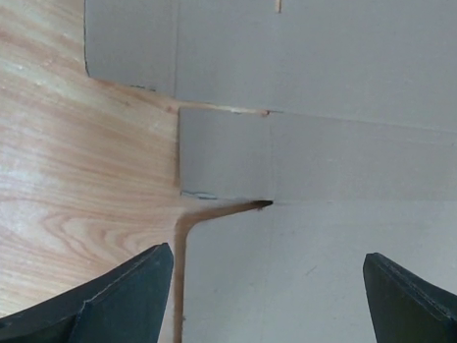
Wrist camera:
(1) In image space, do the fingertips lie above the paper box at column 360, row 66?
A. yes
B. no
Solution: B.
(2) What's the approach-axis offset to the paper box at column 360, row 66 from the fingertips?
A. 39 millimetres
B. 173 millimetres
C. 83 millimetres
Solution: B.
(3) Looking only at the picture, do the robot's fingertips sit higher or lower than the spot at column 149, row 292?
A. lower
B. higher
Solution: B.
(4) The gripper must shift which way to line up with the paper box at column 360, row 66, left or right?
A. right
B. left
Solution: A.
